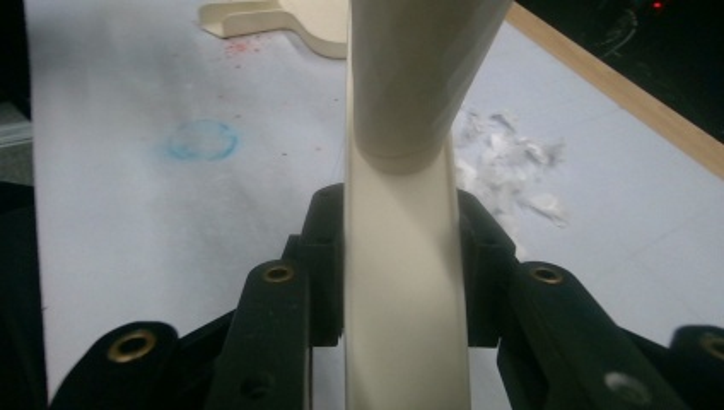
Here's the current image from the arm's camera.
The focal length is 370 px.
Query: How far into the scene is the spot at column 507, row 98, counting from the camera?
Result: 14.1 in
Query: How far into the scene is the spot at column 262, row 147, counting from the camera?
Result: 10.9 in
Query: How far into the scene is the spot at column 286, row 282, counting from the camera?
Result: 2.7 in
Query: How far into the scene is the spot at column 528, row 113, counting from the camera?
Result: 13.7 in
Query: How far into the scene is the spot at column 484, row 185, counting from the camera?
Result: 11.1 in
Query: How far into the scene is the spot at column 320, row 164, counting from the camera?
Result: 10.8 in
